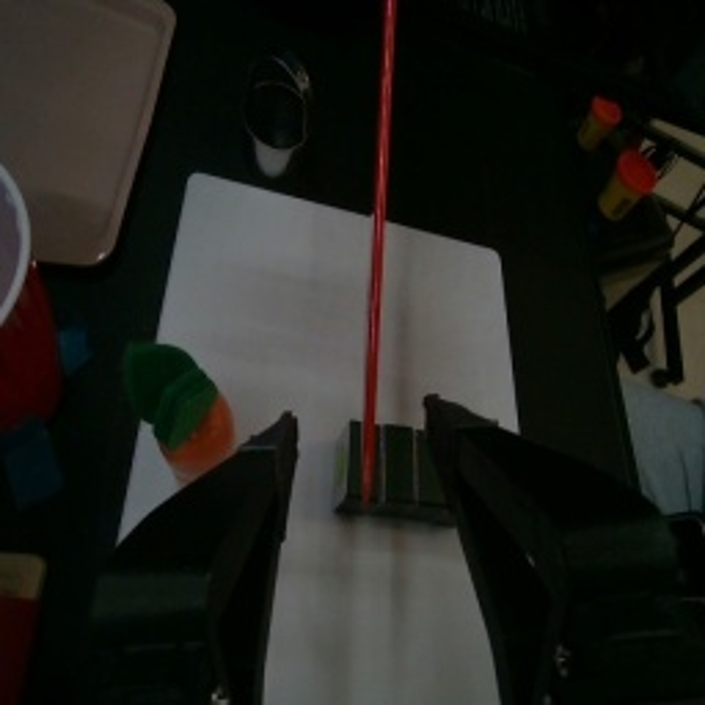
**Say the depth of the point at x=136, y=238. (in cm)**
32 centimetres.

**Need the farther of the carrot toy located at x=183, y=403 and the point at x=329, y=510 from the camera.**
The point at x=329, y=510.

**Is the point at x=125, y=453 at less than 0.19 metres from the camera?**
No.

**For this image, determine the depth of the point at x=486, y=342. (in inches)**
15 inches.

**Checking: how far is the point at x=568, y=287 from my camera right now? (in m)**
0.42 metres.

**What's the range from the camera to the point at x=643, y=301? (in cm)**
149 centimetres.

